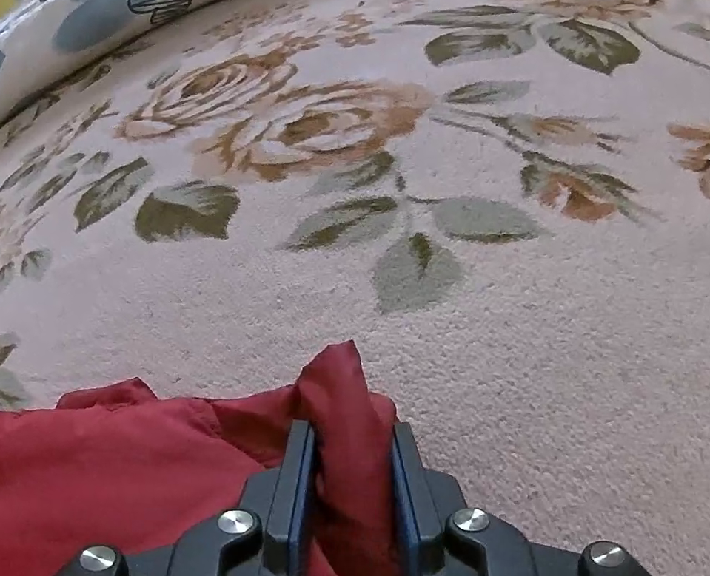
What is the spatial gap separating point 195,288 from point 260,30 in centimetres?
33.4

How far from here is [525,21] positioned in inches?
12.94

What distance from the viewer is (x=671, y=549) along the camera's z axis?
11.5cm

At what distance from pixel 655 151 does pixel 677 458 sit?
18.0 centimetres

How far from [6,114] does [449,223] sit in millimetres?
766

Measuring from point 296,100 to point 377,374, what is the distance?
23.2cm

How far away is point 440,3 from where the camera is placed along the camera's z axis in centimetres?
37.4

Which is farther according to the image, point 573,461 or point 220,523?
point 573,461

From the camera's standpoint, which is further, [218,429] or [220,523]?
[218,429]

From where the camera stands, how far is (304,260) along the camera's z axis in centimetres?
23.7

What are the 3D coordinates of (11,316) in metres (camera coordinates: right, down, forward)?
(-0.270, 0.017, 0.285)

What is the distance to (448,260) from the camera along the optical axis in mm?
215

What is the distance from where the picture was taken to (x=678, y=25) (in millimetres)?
291

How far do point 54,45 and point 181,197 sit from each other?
1.650ft

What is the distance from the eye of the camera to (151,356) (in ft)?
0.742

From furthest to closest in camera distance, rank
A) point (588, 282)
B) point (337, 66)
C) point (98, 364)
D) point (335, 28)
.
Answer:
point (335, 28), point (337, 66), point (98, 364), point (588, 282)

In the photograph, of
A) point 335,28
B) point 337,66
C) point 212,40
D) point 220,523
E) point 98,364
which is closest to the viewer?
point 220,523

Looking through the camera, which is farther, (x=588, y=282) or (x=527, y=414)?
(x=588, y=282)

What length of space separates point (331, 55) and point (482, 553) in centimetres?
37.8

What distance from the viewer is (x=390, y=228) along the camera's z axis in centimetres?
23.4

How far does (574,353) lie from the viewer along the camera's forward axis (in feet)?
0.564

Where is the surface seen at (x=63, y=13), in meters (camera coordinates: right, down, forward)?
(-0.438, -0.431, 0.499)

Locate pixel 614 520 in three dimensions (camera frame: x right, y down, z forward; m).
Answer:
(0.095, 0.082, 0.130)
